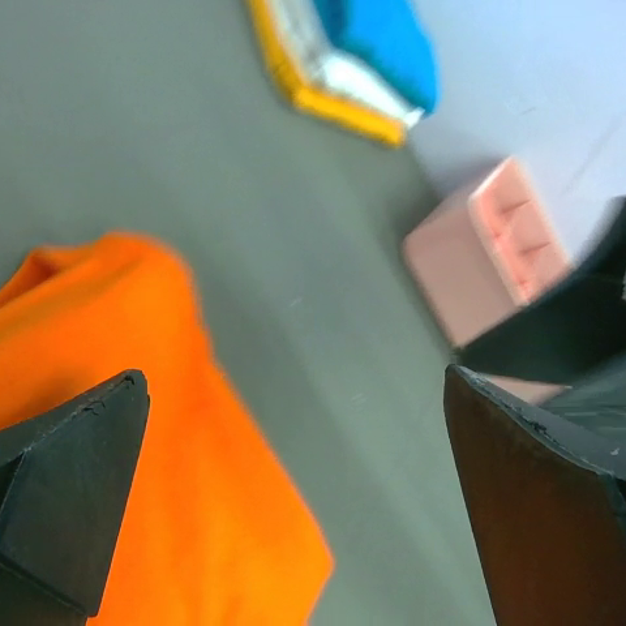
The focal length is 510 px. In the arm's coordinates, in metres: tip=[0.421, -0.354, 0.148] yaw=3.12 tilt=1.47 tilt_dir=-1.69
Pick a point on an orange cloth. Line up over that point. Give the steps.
Orange cloth: at (221, 541)
Going straight down, the gripper lands at: (103, 462)
Error right in the picture ≈ 0.040 m
Error up in the picture ≈ -0.032 m
Picture right, in the arm's axes = (cos(yaw), sin(yaw)) = (cos(3.12), sin(3.12)) = (-1.000, 0.022)
Picture up, in the arm's axes = (-sin(yaw), cos(yaw)) = (-0.022, -1.000)
Move = error right × picture right + error up × picture up = 0.040 × (-1.000, 0.022) + (-0.032) × (-0.022, -1.000) = (-0.039, 0.033) m
New position = tip + move = (0.421, -0.354) + (-0.039, 0.033) = (0.382, -0.321) m
Distance to move = √((-0.039)² + 0.033²) = 0.051 m
Lined up to begin with (within 0.02 m)? 0.051 ≥ 0.02, so no
